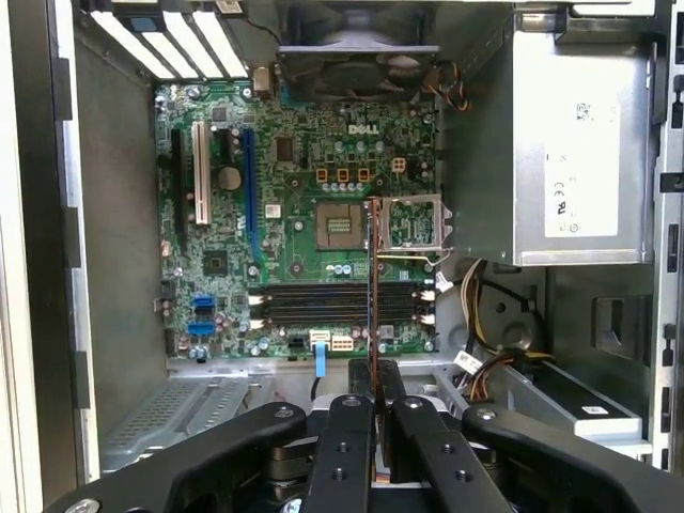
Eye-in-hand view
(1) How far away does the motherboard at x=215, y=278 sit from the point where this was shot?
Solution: 37.8 cm
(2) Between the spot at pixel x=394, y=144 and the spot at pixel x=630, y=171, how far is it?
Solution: 18.7 cm
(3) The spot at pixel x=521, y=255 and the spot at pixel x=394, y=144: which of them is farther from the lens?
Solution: the spot at pixel x=394, y=144
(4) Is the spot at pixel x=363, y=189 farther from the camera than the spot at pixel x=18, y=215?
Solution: yes
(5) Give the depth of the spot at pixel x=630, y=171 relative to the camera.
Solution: 23.7 cm
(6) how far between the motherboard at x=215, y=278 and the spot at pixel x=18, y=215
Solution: 17.7 cm
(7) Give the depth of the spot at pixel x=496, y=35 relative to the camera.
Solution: 24.7 cm
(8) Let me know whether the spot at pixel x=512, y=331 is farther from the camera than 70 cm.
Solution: no
